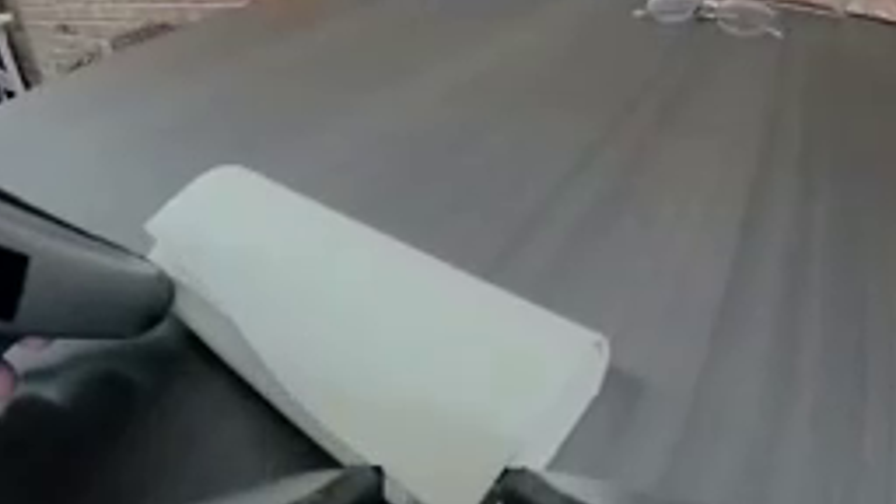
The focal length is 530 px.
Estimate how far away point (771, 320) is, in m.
0.158
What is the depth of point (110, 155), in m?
0.315
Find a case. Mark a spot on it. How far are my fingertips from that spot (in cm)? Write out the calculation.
Where the fingertips would meet: at (407, 458), depth ~ 10.7 cm
Case: at (362, 313), depth ~ 13.9 cm
Forward = object depth - fingertip depth = 13.9 - 10.7 = 3.2 cm
Right of the fingertips ~ -1.4 cm
Down from the fingertips ~ -2.5 cm
Total distance = sqrt(forward**2 + right**2 + down**2) = sqrt(3.2**2 + (-1.4)**2 + (-2.5)**2) = 4.3 cm
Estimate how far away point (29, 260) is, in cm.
11.9
